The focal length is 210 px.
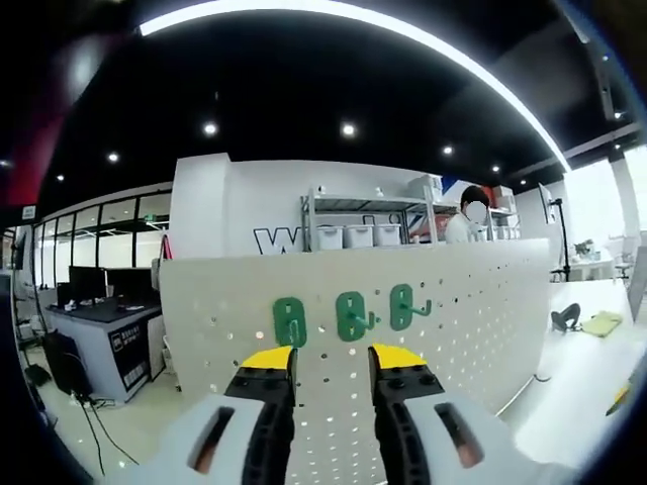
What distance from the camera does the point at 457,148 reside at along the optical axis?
114.26 inches

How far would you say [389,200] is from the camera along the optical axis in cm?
242.5

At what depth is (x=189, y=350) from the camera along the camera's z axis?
14.0 centimetres

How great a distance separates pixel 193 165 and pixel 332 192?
1.89 metres

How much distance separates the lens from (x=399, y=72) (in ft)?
5.40

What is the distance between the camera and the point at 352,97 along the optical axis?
2.07 m

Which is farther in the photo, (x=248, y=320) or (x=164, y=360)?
(x=164, y=360)

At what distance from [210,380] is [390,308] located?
7.04 inches

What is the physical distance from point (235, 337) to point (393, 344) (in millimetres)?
144

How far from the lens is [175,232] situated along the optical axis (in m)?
1.99

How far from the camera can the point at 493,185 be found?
13.333ft

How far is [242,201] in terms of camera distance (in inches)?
98.88

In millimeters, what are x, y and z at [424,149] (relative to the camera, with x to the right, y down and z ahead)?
(1566, -1621, 3000)

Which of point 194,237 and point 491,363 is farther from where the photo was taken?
point 194,237

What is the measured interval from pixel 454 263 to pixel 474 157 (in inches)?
167.42

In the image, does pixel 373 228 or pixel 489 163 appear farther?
pixel 489 163

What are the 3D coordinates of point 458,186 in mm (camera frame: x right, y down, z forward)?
(2545, -1202, 3523)
